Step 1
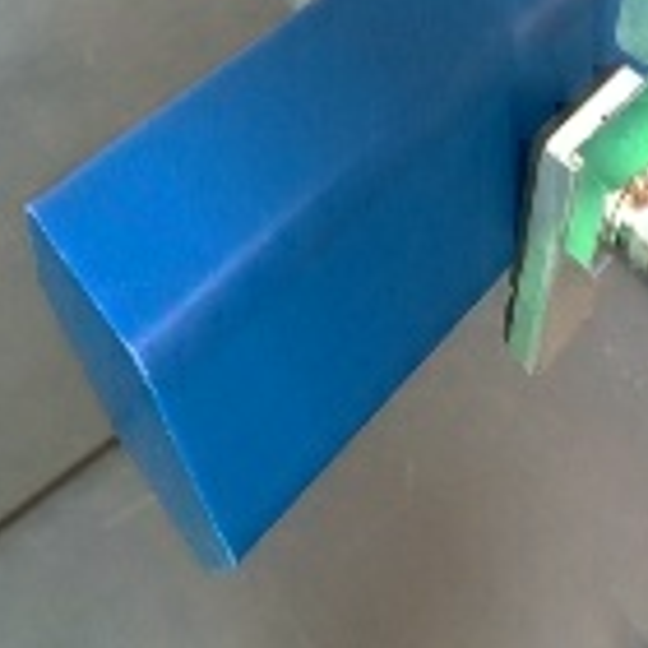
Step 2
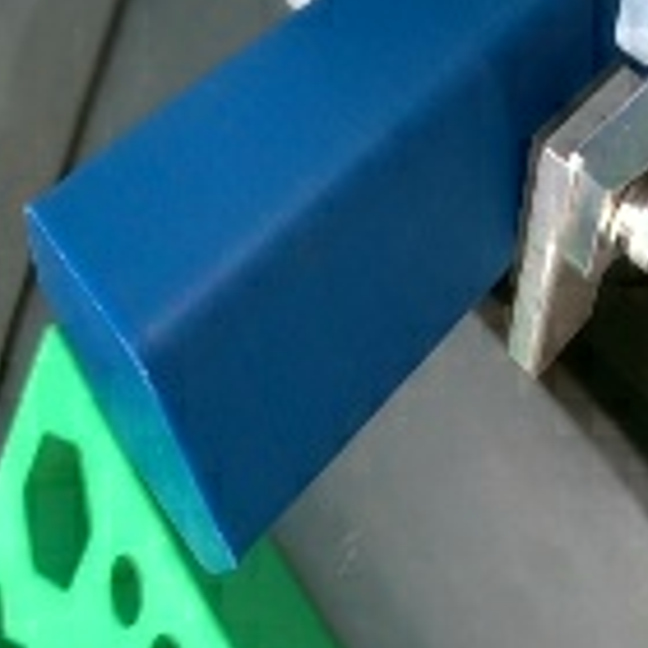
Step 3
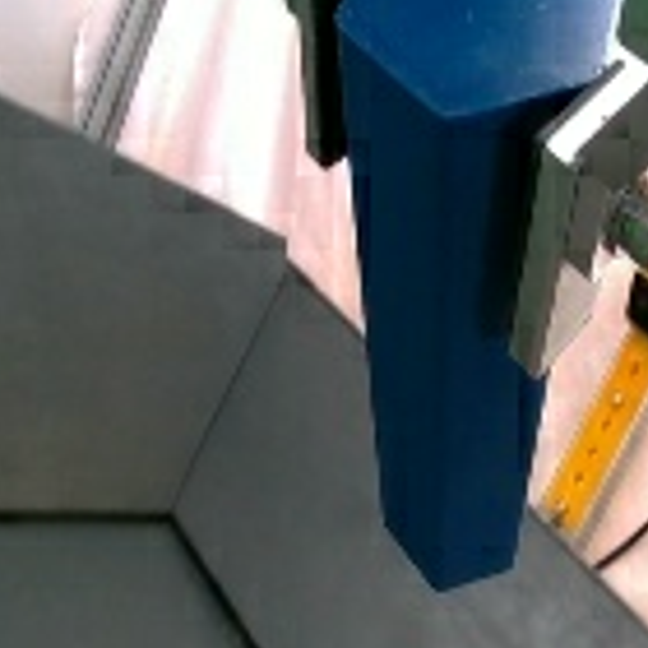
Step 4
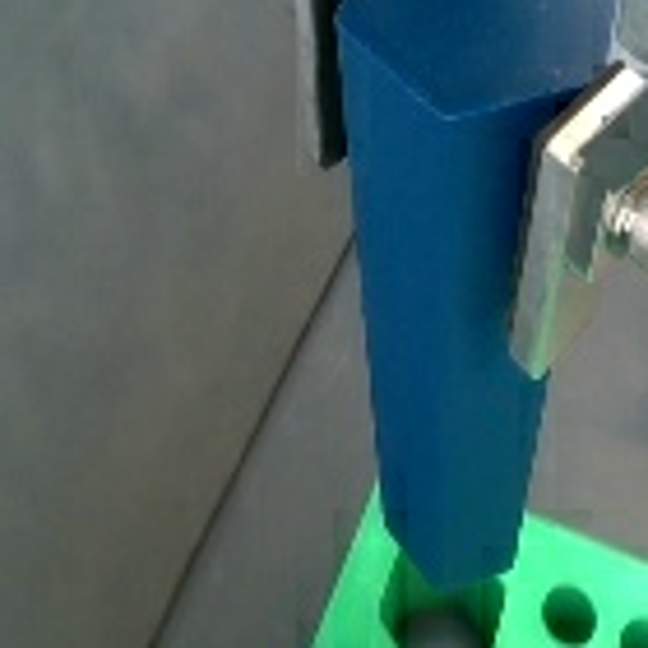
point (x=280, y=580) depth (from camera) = 14.4 inches
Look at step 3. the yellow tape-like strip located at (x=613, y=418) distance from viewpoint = 22.0 inches
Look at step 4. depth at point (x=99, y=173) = 15.0 inches
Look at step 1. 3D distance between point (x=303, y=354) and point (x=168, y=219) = 0.9 inches
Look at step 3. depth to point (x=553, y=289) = 4.9 inches
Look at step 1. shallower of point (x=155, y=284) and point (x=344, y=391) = point (x=155, y=284)
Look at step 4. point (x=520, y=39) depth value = 5.0 inches
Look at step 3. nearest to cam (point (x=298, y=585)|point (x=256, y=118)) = point (x=298, y=585)
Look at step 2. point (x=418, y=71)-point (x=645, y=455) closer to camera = point (x=418, y=71)
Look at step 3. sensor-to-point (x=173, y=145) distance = 38.8 inches
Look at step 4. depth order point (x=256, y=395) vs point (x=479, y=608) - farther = point (x=256, y=395)
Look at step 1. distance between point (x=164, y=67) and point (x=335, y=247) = 10.3 inches
